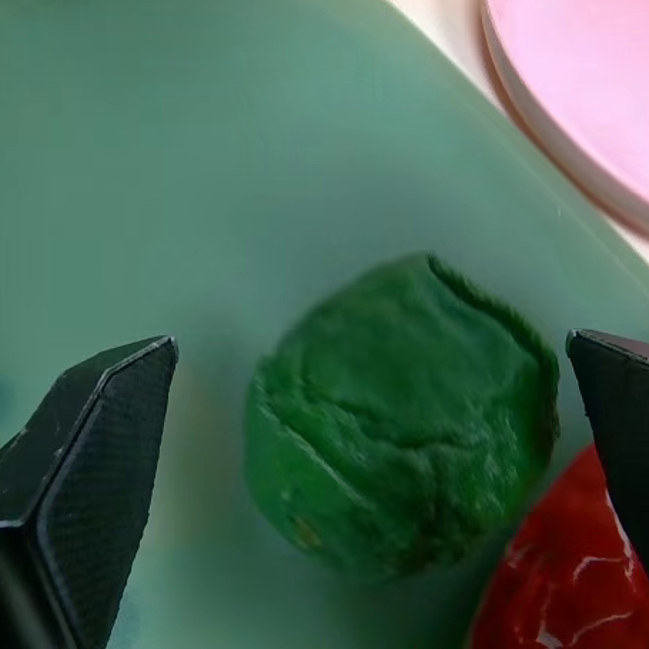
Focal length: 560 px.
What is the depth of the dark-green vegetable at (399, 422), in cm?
9.8
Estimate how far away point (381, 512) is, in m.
0.088
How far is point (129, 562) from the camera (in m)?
0.077
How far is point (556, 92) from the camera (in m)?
0.207
